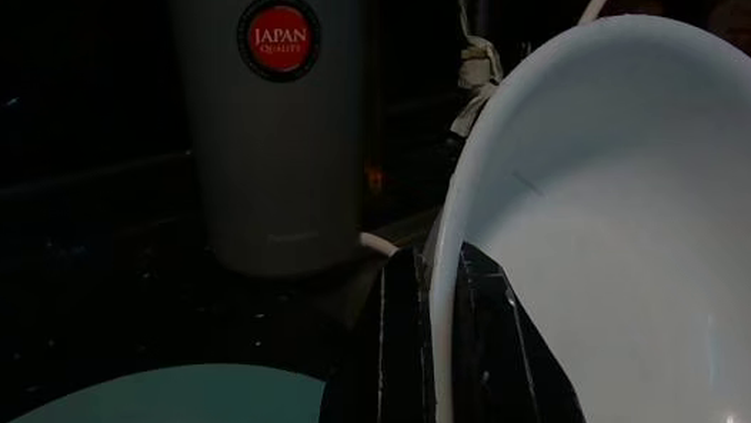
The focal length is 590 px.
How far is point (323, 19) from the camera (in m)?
0.342
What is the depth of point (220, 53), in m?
0.339
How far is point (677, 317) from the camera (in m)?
0.148
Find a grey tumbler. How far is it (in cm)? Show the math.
Pixel: (267, 55)
Opposite edges: (182, 73), (361, 73)
Size in the image = 361 - 182 = 179 px
Actual size ≈ 11.1 cm
Depth = focal length · actual size / size in the image = 590 · 11.1 / 179 = 36.6 cm
